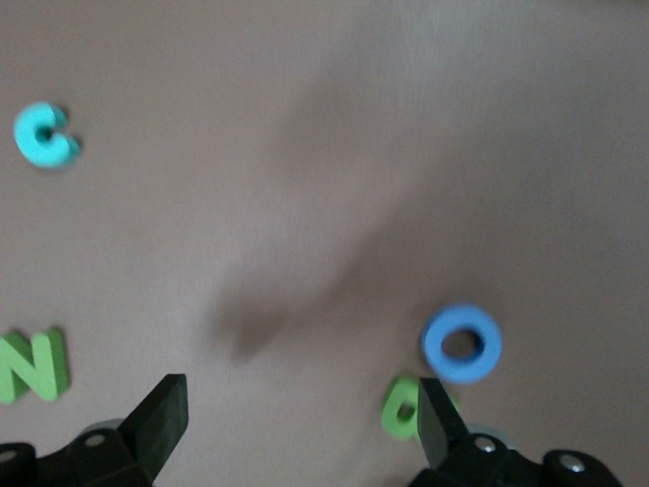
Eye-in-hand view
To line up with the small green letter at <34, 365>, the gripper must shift left.
